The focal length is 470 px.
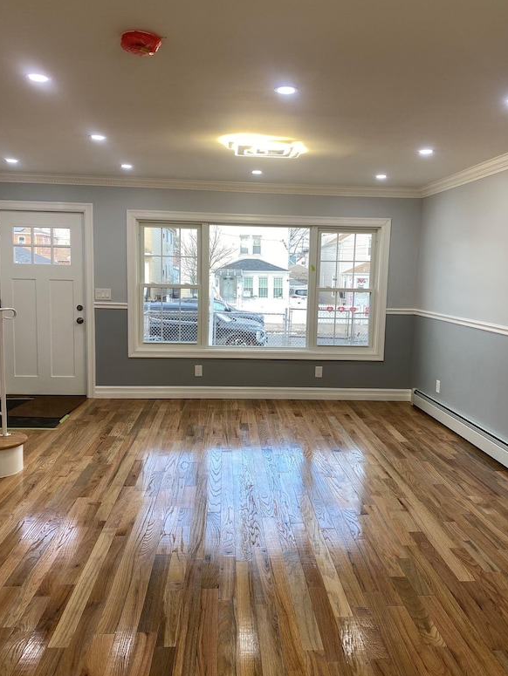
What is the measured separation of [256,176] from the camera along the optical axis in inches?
188

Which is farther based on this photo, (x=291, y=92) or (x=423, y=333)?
(x=423, y=333)

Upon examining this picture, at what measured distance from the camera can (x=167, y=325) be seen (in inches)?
213

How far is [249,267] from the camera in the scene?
5.39 meters

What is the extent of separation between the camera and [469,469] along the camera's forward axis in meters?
3.56

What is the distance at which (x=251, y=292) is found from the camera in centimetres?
543

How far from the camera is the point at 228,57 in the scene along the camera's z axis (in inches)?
83.0

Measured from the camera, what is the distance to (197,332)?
542 centimetres

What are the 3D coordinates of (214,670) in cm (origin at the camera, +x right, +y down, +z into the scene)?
(-14, 121, 170)

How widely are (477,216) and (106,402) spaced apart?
4.15 m

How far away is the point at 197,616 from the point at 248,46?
95.2 inches

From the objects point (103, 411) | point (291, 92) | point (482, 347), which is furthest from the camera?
point (103, 411)

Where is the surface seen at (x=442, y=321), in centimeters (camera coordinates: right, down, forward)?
(191, -17, 474)

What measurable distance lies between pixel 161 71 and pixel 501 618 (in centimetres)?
292

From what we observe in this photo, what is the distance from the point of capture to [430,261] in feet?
16.5

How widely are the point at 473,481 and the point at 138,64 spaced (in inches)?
132

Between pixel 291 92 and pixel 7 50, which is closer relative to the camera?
pixel 7 50

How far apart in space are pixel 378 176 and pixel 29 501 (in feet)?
13.4

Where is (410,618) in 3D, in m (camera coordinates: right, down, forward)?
(0.66, 1.19, 1.96)

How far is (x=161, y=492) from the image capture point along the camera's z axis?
3085 mm

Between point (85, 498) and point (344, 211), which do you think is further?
point (344, 211)

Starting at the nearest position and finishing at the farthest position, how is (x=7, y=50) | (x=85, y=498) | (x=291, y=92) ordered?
(x=7, y=50), (x=291, y=92), (x=85, y=498)

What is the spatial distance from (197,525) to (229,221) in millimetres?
3498
